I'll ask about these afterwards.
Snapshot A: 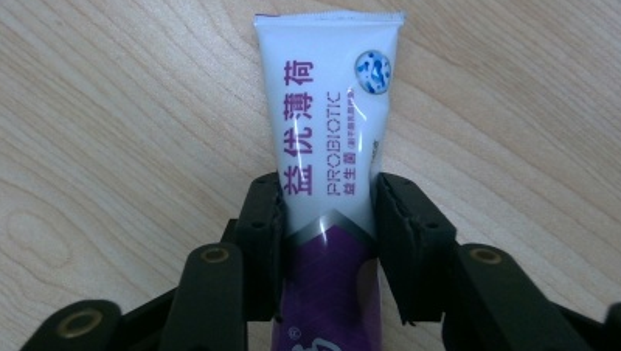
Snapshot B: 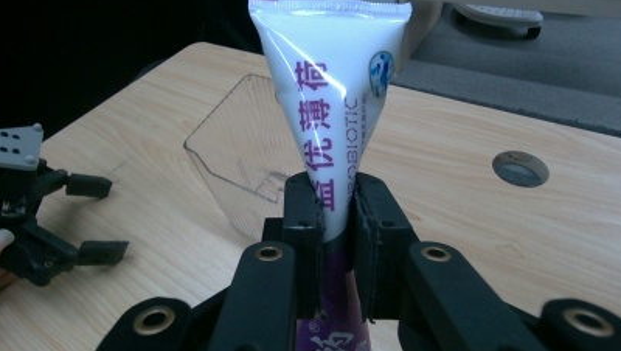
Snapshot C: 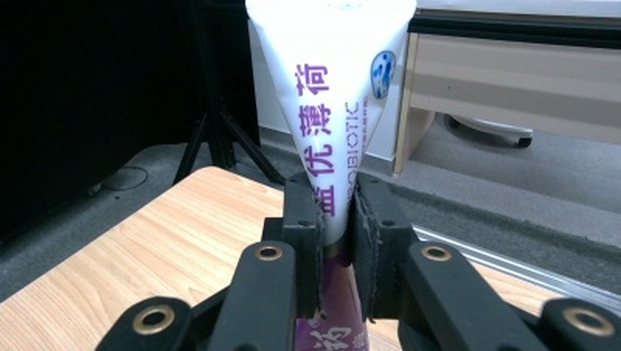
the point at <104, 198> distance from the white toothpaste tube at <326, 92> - 168.3 centimetres
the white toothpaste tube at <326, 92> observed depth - 7.9 centimetres
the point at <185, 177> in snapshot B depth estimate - 37.9 centimetres
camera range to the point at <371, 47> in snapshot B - 7.9 centimetres
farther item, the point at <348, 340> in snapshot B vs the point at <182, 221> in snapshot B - The point at <182, 221> in snapshot B
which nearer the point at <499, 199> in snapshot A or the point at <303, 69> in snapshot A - The point at <303, 69> in snapshot A
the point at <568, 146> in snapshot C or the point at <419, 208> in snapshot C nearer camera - The point at <419, 208> in snapshot C
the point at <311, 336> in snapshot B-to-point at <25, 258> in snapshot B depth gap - 15.5 centimetres
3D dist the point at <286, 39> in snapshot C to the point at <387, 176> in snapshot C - 145.9 centimetres
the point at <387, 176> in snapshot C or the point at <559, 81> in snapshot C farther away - The point at <387, 176> in snapshot C
